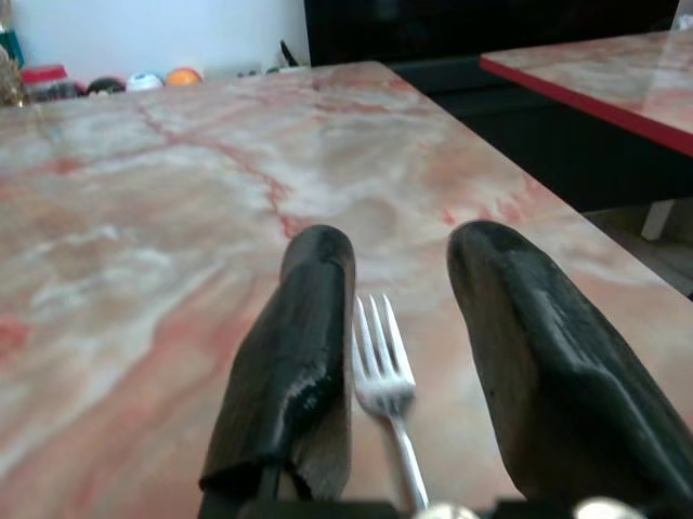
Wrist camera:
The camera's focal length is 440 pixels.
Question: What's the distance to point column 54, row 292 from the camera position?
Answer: about 20.9 cm

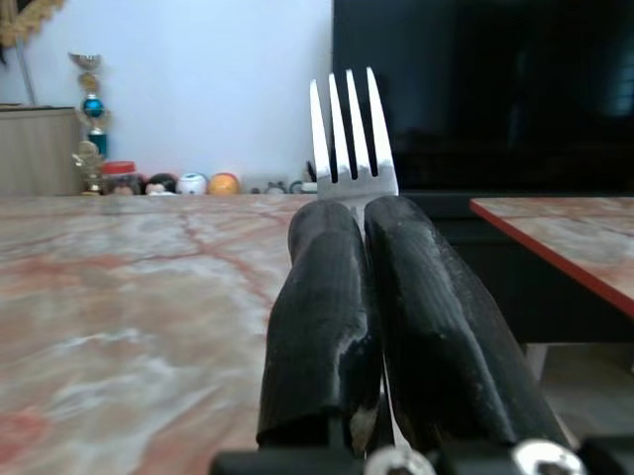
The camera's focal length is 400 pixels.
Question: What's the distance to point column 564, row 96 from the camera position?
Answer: about 90.2 cm

